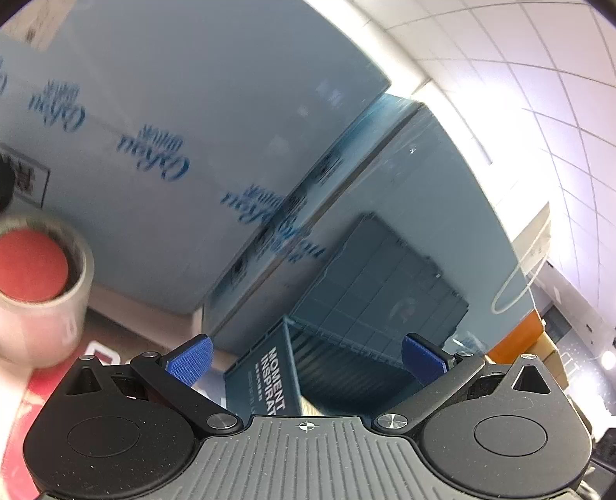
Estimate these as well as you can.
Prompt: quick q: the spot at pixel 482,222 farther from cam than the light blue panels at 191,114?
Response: Yes.

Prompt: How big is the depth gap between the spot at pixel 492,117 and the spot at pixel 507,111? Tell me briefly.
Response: Just about 422 mm.

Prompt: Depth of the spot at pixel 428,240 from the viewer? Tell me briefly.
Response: Depth: 233 mm.

